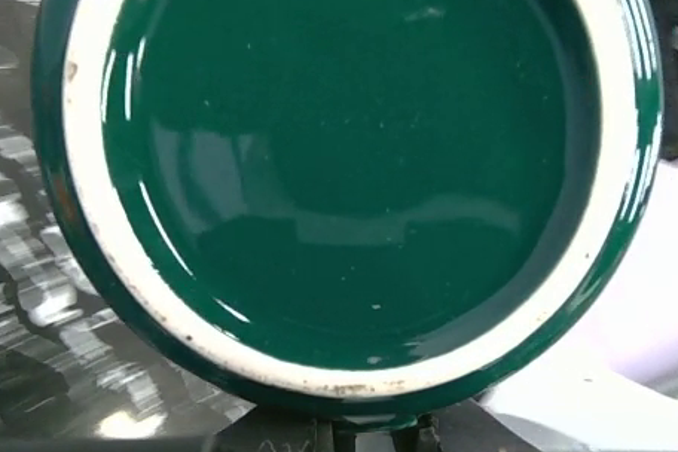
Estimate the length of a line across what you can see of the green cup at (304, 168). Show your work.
Actual size ≈ 8.1 cm
Endpoints: (43, 168), (653, 168)
Apparent size = 653 - 43 = 610 px
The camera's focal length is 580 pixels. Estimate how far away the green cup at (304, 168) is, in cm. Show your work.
Distance from the camera = focal length · actual size / apparent size = 580 · 8.1 / 610 = 7.7 cm
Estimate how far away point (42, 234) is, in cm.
40.6
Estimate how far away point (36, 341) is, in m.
0.368
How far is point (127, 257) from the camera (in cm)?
7.7
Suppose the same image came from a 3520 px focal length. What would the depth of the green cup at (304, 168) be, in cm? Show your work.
Distance from the camera = focal length · actual size / apparent size = 3520 · 8.1 / 610 = 46.7 cm
